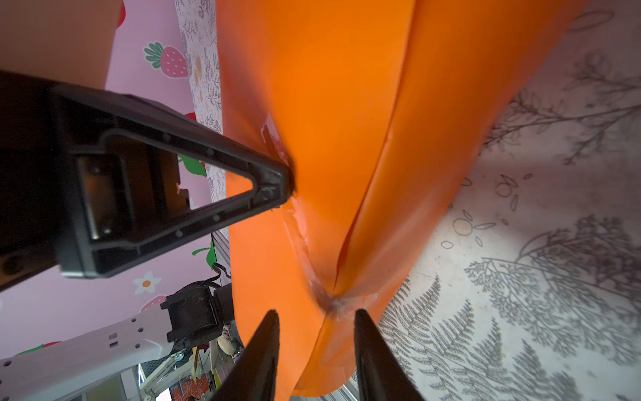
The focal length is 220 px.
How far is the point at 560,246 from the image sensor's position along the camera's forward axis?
0.09 m

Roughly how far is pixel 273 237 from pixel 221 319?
36.0 centimetres

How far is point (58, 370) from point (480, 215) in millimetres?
459

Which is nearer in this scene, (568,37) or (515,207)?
(568,37)

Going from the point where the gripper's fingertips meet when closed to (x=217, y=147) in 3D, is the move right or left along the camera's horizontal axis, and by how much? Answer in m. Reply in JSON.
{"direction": "left", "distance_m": 0.037}

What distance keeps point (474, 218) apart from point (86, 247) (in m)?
0.17

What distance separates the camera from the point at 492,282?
112mm

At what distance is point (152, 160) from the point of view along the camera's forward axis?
10.1cm

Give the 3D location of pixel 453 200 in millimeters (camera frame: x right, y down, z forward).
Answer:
(72, 2, 118)

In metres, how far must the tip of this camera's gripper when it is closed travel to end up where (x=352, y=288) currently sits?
0.02

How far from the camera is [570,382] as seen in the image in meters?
0.10

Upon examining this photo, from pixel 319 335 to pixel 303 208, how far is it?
0.191 feet

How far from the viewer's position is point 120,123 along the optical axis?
78 millimetres

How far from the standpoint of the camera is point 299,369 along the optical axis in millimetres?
128

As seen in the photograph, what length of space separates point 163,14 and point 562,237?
0.76 meters

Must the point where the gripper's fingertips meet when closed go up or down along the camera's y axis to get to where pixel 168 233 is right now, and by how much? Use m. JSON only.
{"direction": "up", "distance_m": 0.036}

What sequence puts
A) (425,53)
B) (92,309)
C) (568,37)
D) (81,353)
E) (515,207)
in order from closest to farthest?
(425,53) → (568,37) → (515,207) → (81,353) → (92,309)

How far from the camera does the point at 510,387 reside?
0.12 meters

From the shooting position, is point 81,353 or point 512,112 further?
point 81,353

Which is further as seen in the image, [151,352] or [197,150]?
[151,352]

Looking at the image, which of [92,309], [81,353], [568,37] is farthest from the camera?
[92,309]

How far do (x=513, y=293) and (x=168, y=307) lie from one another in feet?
1.46

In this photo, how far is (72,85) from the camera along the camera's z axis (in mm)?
73

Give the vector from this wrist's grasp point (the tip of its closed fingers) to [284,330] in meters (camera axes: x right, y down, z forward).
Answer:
(-0.018, 0.025, 0.040)

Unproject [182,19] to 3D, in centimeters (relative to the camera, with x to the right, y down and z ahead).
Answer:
(-27.9, -34.2, 46.6)

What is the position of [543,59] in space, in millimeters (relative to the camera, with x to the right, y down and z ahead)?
(84, -47, 84)

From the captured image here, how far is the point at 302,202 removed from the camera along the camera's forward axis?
0.326ft
